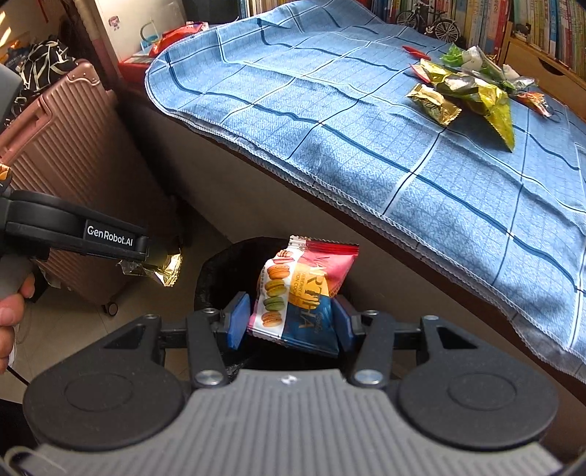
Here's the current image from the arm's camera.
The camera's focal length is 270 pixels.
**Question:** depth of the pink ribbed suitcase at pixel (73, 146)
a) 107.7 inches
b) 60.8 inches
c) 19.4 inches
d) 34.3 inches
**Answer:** c

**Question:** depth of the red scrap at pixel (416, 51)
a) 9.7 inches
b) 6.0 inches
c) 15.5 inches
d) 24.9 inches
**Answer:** c

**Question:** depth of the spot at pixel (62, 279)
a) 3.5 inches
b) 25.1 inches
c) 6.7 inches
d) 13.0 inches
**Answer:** b

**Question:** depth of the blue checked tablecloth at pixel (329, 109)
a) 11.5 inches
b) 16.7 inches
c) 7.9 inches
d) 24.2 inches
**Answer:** a

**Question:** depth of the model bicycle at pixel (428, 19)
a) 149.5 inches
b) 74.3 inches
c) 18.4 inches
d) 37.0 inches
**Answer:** c

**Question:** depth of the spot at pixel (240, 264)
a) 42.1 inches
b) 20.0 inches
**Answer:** b

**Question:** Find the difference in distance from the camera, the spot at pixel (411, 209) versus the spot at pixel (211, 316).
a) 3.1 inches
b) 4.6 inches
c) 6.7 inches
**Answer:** b

